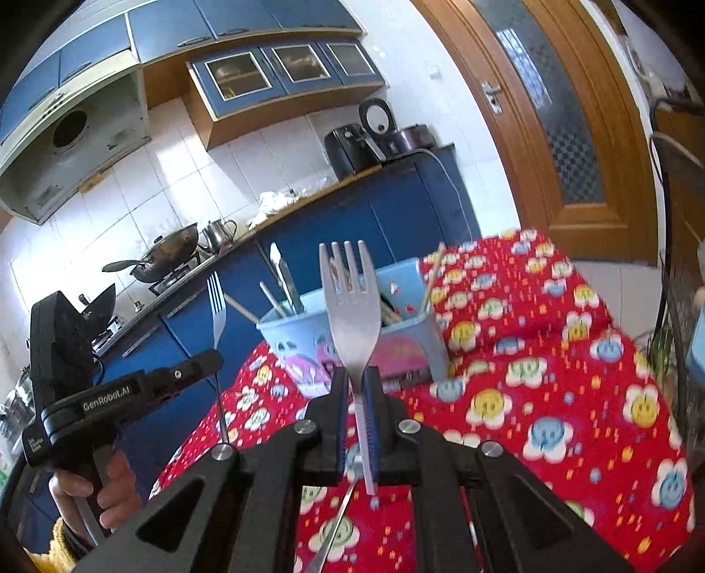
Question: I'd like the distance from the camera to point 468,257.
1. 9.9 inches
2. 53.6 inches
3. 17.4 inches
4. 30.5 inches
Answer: 3

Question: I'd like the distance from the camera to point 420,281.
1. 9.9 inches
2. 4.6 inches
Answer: 1

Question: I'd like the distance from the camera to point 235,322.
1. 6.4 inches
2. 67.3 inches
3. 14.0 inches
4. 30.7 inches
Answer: 4

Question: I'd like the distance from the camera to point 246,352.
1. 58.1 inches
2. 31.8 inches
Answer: 2

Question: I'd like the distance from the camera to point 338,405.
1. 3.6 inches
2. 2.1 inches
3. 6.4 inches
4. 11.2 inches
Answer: 1

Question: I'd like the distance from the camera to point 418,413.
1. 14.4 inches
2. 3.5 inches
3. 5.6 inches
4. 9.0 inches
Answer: 4

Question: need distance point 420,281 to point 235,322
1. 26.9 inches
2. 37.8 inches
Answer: 1

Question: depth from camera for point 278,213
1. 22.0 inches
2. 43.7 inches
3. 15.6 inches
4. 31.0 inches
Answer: 4

